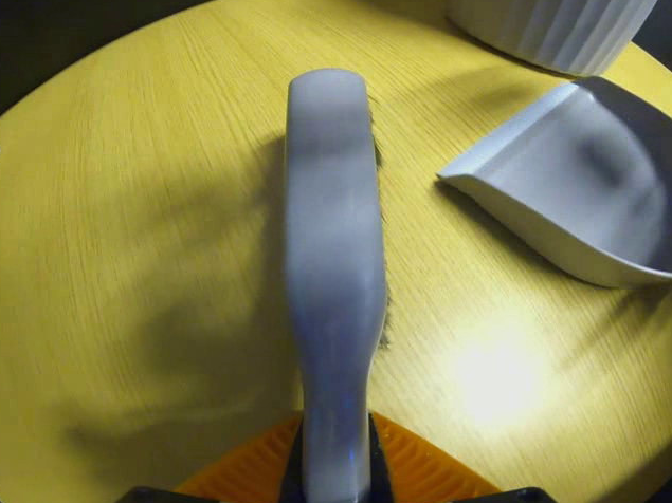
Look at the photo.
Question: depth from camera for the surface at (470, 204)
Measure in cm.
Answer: 16.2

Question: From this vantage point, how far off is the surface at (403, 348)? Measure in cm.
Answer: 13.8

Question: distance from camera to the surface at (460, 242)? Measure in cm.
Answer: 15.5

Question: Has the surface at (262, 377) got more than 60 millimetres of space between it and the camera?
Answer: Yes.

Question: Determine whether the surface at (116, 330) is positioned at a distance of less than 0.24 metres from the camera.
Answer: Yes.

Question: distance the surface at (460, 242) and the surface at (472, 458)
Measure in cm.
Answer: 11.7

